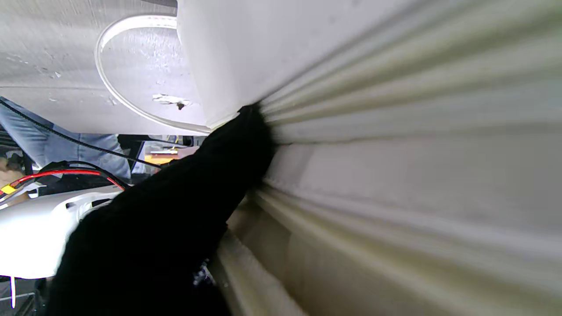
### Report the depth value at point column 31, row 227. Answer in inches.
approximately 12 in

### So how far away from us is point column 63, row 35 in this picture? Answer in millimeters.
approximately 218 mm

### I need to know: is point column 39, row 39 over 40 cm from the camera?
no

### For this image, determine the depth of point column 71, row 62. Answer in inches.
approximately 10 in

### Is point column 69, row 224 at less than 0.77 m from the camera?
yes

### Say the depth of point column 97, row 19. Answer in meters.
approximately 0.20 m

